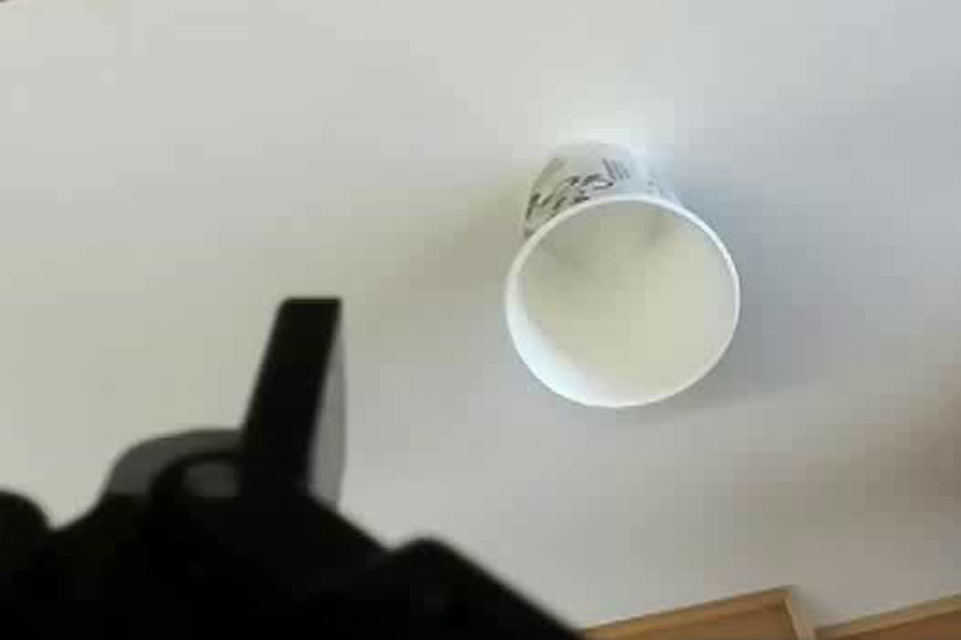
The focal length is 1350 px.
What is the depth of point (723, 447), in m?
0.66
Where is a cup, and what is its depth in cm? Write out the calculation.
Position in the image: (623, 282)
Edge pixels: (528, 366), (685, 208)
Size in pixels = √((685 − 528)² + (366 − 208)²) = 223 px
Actual size ≈ 8.9 cm
Depth = focal length × actual size ÷ size in pixels = 1350 × 8.9 ÷ 223 = 53.9 cm
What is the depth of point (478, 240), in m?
0.62
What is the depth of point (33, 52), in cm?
59.3
